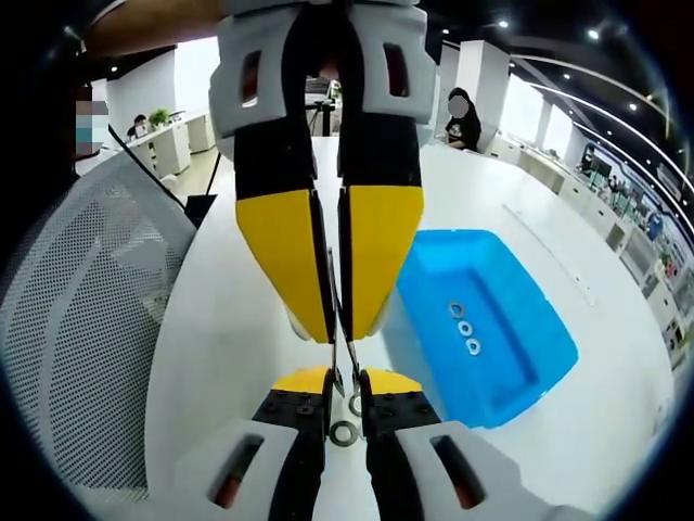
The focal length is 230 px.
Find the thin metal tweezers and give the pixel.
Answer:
(333, 293)

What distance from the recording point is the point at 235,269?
0.219m

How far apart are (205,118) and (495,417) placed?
432.0cm

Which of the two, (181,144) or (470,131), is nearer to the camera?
(470,131)

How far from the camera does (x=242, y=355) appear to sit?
0.154 m

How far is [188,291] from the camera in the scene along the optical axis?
7.49 inches

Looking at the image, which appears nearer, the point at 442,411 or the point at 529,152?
the point at 442,411

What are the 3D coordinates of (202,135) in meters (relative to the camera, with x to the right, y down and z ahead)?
(-2.428, -2.165, 2.788)

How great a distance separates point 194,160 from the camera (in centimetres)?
277.1

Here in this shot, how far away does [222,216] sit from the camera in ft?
0.950

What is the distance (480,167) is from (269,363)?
786 millimetres

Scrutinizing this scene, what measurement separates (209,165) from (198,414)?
10.818 ft

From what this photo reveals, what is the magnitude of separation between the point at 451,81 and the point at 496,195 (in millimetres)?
4189

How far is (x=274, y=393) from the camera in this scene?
0.075 meters

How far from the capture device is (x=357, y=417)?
0.424 ft

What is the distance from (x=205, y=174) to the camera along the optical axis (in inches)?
89.10

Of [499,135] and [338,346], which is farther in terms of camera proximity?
[499,135]

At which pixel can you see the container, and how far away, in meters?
(487, 326), 0.186 meters

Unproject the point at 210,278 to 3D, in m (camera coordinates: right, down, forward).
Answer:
(-0.141, 0.013, 0.206)
